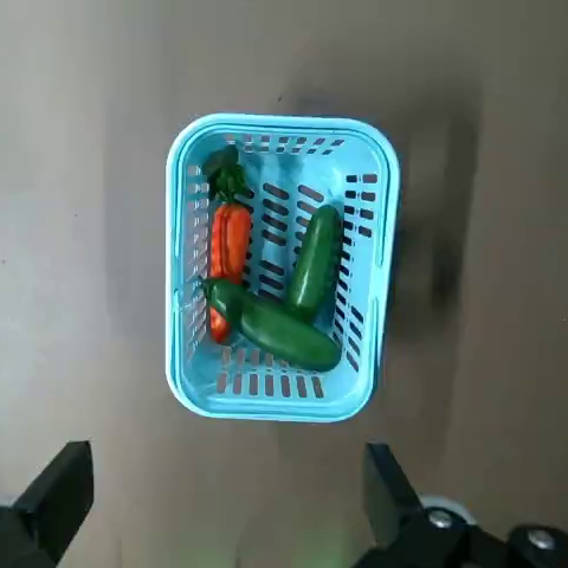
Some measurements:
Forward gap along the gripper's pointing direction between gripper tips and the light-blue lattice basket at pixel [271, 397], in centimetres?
29.2
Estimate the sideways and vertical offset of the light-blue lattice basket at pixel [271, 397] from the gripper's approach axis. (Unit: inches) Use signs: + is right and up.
+0.9, -3.6
